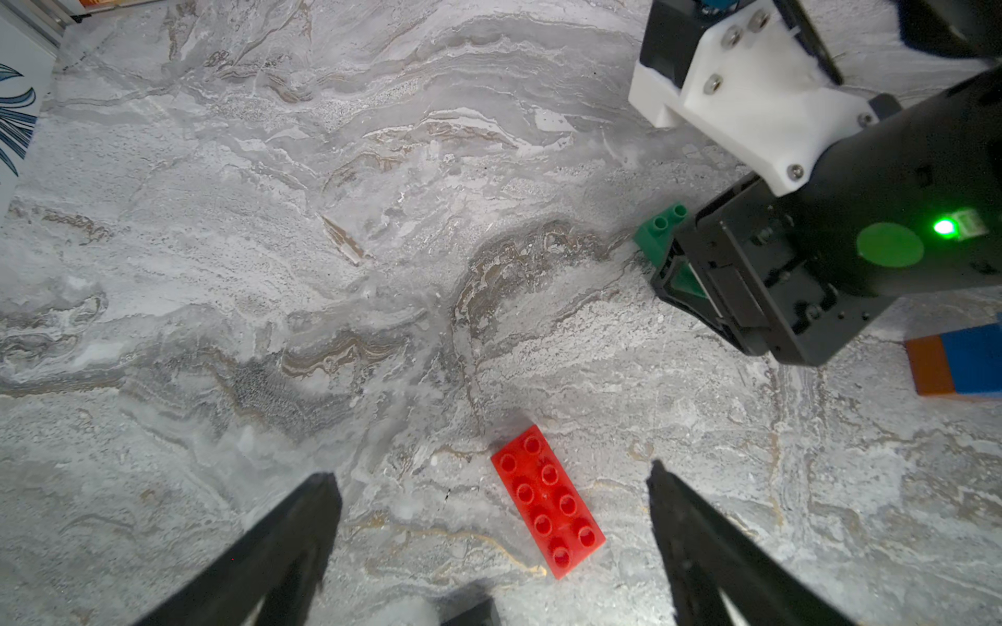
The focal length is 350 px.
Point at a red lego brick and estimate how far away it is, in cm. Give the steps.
Position in the image: (548, 501)
Edges: (522, 517), (573, 486)
Span in the image = √((573 - 522)² + (517 - 486)²) = 60 px
Actual span ≈ 3.1 cm
Depth = focal length × actual span / span in the image = 350 × 3.1 / 60 = 18.1 cm
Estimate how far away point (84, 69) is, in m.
0.34
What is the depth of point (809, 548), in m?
0.19
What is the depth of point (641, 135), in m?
0.28
